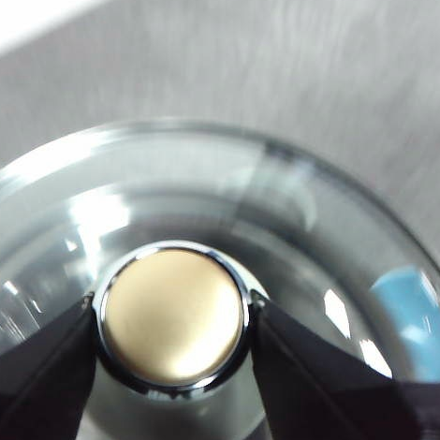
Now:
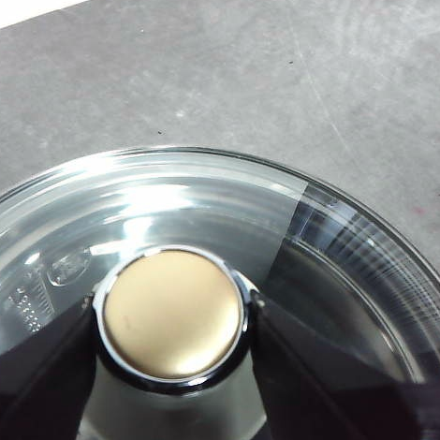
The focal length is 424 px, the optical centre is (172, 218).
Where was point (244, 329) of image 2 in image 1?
moved
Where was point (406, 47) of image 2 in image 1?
[344, 28]
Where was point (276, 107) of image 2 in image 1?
[227, 107]
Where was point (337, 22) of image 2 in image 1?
[276, 15]
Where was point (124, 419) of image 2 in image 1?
moved
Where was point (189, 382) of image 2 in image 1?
moved
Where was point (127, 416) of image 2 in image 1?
moved
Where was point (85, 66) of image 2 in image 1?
[44, 98]
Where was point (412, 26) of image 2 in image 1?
[348, 6]
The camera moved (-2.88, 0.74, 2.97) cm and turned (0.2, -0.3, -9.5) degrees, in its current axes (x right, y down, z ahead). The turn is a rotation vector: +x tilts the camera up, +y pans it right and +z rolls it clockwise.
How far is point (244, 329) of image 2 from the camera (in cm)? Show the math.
In image 1: it moved, so can't triangulate
Depth by eye ≈ 10.9 cm
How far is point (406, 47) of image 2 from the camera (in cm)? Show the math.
In image 1: (344, 28)
Lens distortion: small
Without the rotation = (344, 28) rotated by (-0.2, 0.3, 9.5) degrees = (375, 61)
Shift in x = 375 - 406 = -31 px
Pixels from centre = 375 - 172 = 203 px
Depth = (focal length × move right - pixels from centre × move ahead) / shift = (424 × (-2.88) - 203 × 2.97) / (-31) = (-1221.12 - 602.91) / (-31) = -1824.03 / (-31) = 58.8 cm
